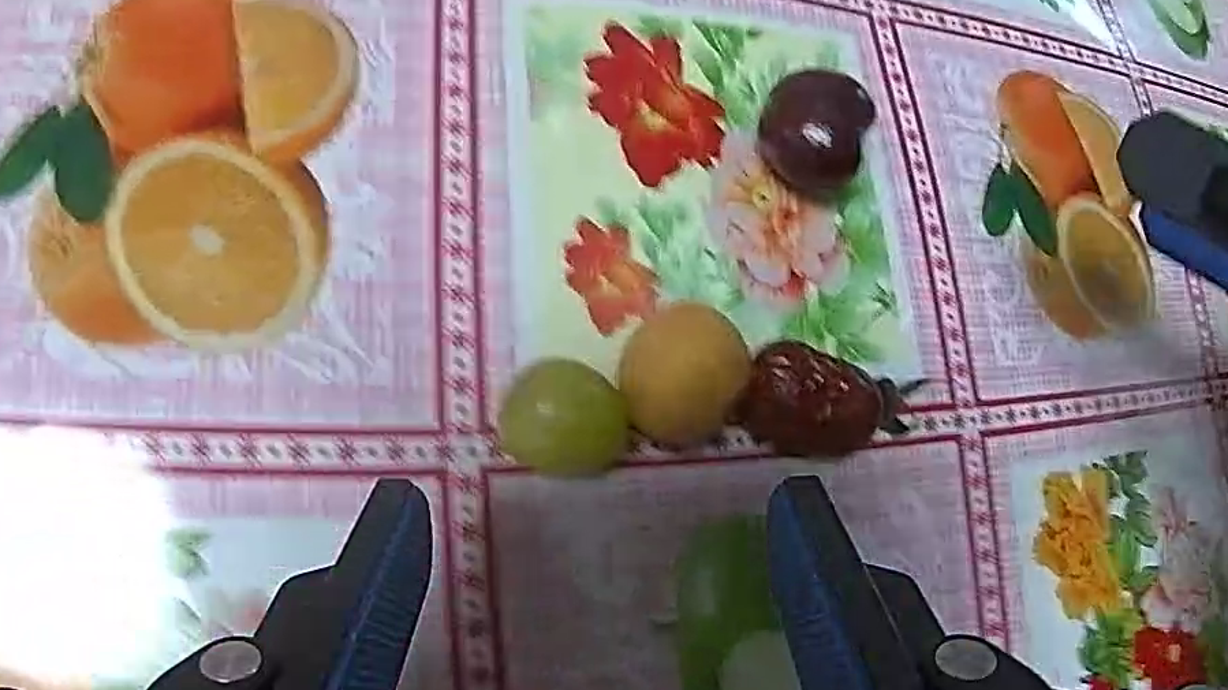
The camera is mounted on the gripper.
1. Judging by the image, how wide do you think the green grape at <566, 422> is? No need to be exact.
~0.02 meters
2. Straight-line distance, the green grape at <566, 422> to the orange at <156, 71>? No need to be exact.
~0.12 meters
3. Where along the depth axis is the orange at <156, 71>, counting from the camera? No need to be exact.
~0.16 meters
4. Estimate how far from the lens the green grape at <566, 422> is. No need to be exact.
~0.15 meters
